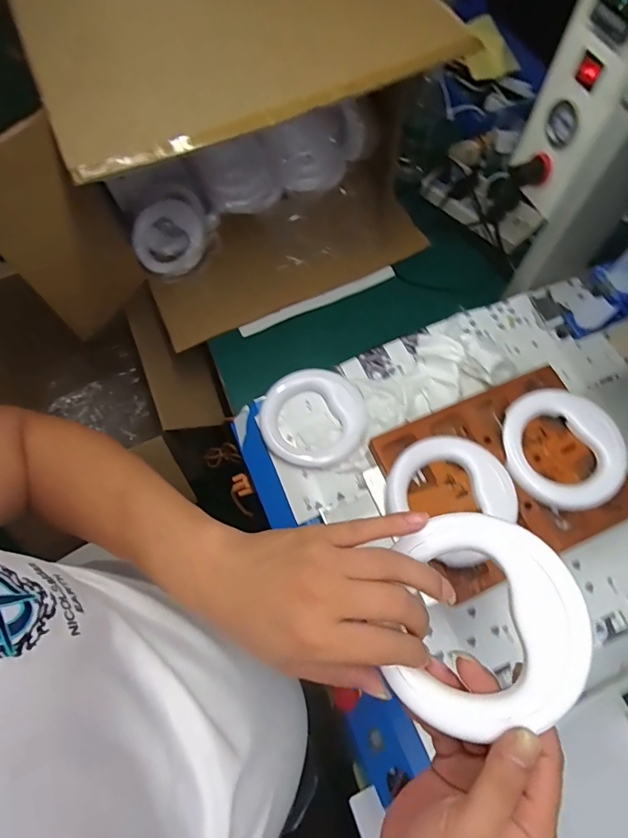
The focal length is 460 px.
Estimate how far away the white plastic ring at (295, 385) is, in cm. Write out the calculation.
Endpoints: (258, 419), (368, 419)
Real size ≈ 13.9 cm
Apparent size = 368 − 258 = 110 px
Depth = focal length × real size ÷ apparent size = 460 × 13.9 ÷ 110 = 58.1 cm
